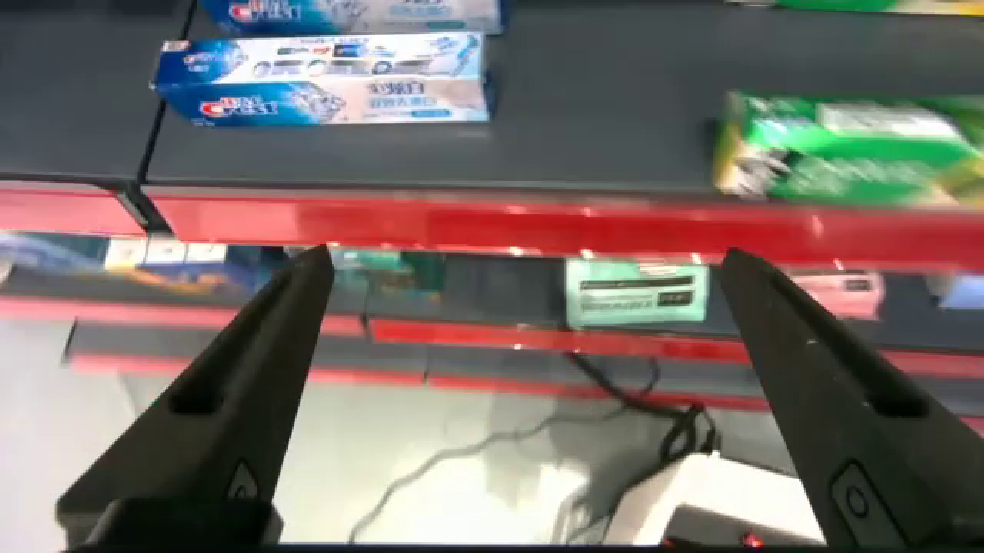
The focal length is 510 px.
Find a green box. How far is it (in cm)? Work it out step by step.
Position in the image: (827, 151)
Edge pixels: (847, 204), (850, 99)
Apparent size = √((850 - 847)² + (204 - 99)²) = 105 px
Actual size ≈ 5.3 cm
Depth = focal length · actual size / apparent size = 510 · 5.3 / 105 = 25.7 cm
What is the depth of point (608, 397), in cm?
103.9
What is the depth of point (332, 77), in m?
0.28
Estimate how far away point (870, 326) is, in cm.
64.1
